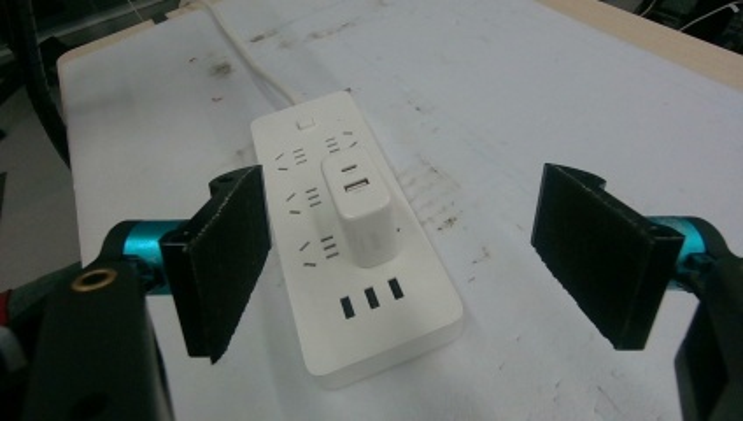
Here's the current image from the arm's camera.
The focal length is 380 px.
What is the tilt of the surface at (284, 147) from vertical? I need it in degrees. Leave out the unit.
89
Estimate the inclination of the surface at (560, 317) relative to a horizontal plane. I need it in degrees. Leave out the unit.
0
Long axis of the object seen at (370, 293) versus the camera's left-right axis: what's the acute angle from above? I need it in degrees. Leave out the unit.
71
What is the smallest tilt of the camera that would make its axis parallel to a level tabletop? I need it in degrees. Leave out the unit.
52
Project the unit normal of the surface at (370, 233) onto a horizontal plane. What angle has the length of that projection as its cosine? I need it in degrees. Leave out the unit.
3
